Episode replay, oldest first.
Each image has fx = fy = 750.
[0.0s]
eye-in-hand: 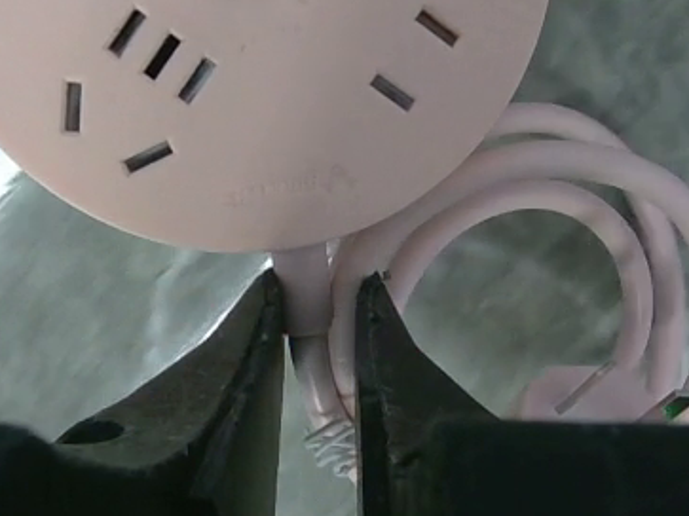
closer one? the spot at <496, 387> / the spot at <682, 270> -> the spot at <682, 270>
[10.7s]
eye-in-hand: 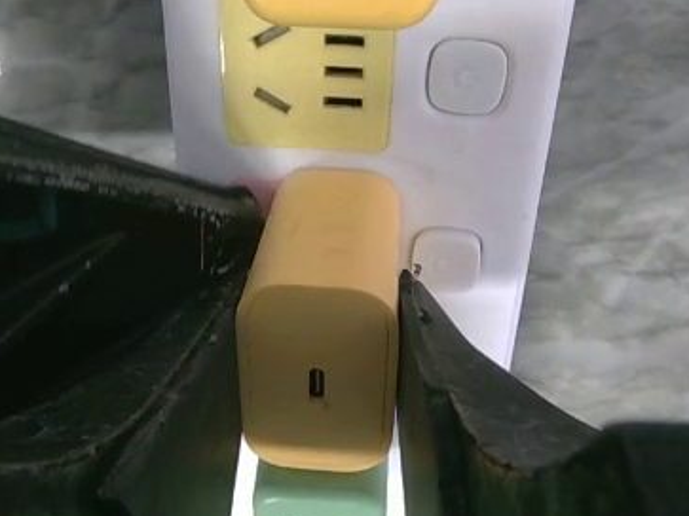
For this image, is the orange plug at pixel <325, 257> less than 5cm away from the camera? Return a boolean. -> false
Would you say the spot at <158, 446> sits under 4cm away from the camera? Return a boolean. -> false
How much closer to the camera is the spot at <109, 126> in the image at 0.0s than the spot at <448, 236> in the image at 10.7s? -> 4.5cm
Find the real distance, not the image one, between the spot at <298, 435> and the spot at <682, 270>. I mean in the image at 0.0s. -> 11.5cm
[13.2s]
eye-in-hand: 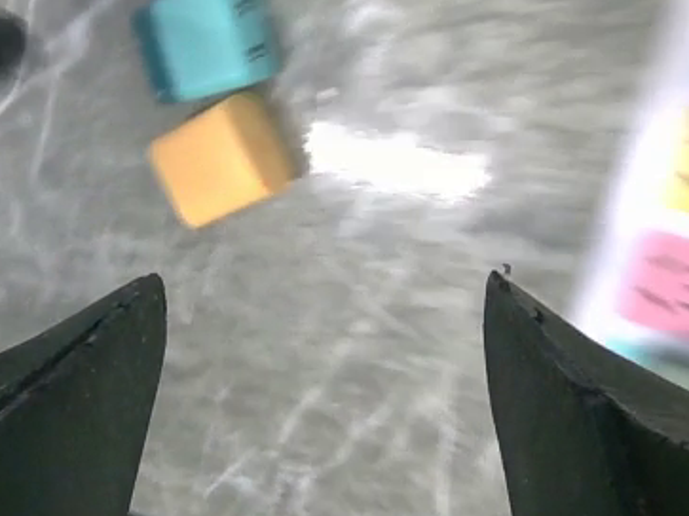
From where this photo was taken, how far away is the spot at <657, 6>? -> 24.3cm
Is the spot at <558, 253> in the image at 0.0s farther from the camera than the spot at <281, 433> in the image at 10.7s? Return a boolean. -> true
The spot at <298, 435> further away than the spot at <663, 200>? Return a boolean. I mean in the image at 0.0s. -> true
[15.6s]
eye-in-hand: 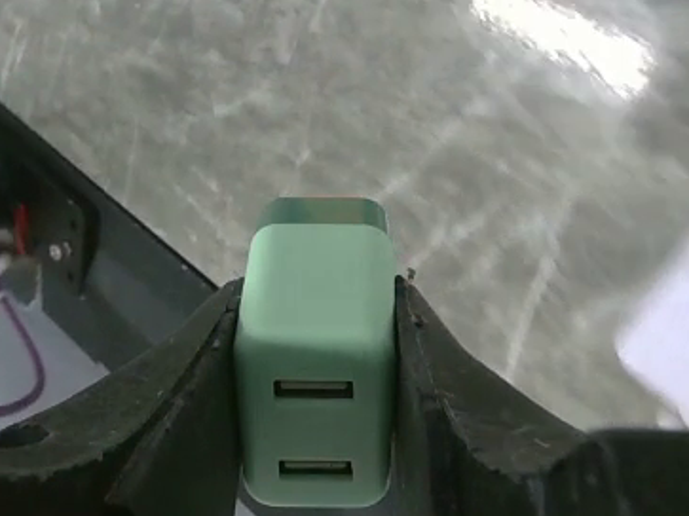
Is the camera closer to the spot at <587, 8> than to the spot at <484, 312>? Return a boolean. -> true
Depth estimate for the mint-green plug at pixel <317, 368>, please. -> 11.7cm
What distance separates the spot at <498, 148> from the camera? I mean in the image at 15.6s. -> 25.2cm
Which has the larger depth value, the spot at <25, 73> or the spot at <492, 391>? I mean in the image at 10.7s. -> the spot at <25, 73>
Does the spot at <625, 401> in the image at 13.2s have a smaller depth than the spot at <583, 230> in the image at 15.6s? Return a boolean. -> true
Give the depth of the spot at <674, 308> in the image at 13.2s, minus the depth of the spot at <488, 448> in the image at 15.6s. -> 17.7cm
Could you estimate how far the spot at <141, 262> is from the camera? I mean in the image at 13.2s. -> 36.0cm
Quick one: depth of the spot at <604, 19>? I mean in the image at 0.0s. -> 17.1cm
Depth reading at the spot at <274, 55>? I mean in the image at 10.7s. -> 14.2cm
